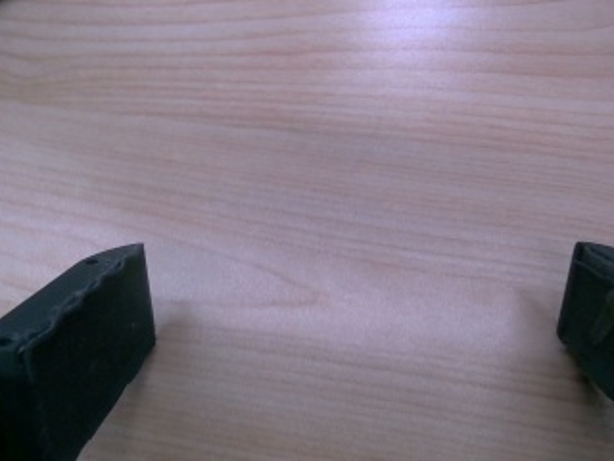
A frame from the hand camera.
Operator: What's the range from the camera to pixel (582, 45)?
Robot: I'd estimate 13.7cm.
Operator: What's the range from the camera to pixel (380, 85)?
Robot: I'd estimate 13.2cm.
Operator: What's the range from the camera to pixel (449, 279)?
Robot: I'd estimate 10.2cm.
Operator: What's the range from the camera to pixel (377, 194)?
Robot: I'd estimate 11.4cm.
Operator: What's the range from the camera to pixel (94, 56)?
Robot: I'd estimate 14.3cm.
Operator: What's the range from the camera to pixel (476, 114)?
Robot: I'd estimate 12.5cm.
